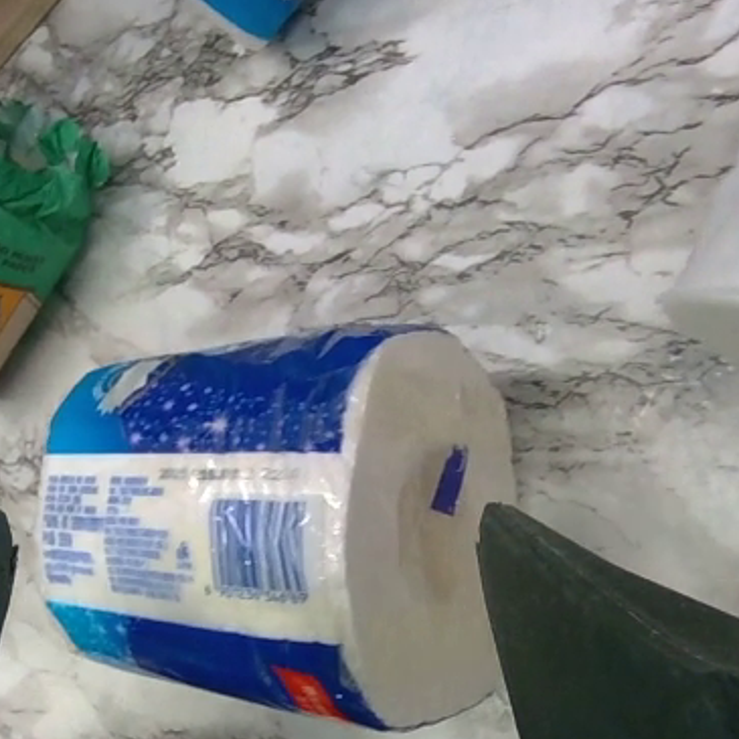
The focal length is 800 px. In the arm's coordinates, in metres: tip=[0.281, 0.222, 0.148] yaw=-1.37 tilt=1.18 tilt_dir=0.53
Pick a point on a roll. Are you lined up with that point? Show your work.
Roll: at (262, 507)
Where the gripper would land if lowered straight down: (324, 532)
Error right in the image ≈ -0.017 m
Error up in the image ≈ 0.007 m
Image right, in the arm's axes = (cos(yaw), sin(yaw)) = (cos(-1.37), sin(-1.37)) = (0.199, -0.980)
Image up, in the arm's axes = (-sin(yaw), cos(yaw)) = (0.980, 0.199)
Move = error right × image right + error up × image up = -0.017 × (0.199, -0.980) + 0.007 × (0.980, 0.199) = (0.003, 0.018) m
Target = tip + move = (0.281, 0.222) + (0.003, 0.018) = (0.284, 0.240) m
Length of the move = √(0.003² + 0.018²) = 0.018 m
Lined up (within 0.02 m)? 0.018 < 0.02, so yes
